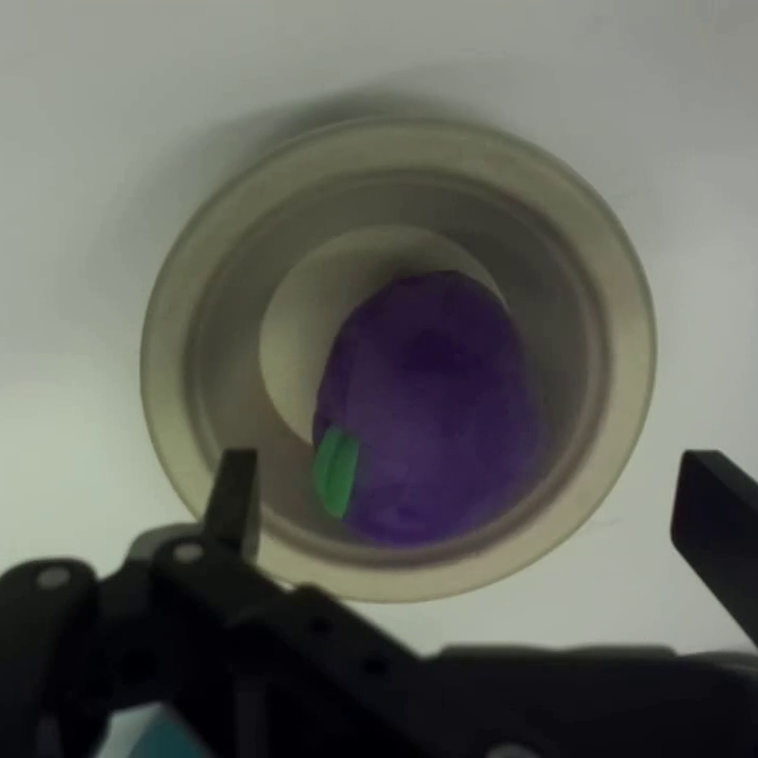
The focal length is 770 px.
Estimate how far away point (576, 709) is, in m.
0.087
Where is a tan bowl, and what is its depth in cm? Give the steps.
Location: (627, 359)
Edge pixels: (141, 360), (655, 360)
Apparent size = 655 − 141 = 514 px
Real size ≈ 16.0 cm
Distance from the camera = focal length × real size / apparent size = 770 × 16.0 / 514 = 24.0 cm
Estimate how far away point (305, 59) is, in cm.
23.9
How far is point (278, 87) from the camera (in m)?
0.241
